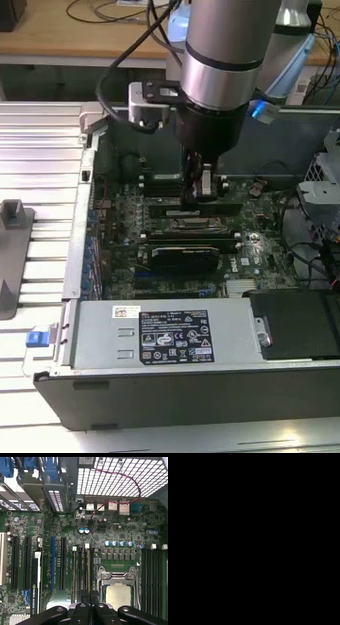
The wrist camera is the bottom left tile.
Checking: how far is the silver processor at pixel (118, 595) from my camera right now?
Roughly 0.236 m
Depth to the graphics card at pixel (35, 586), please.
Roughly 0.167 m
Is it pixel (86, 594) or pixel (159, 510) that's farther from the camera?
Pixel (159, 510)
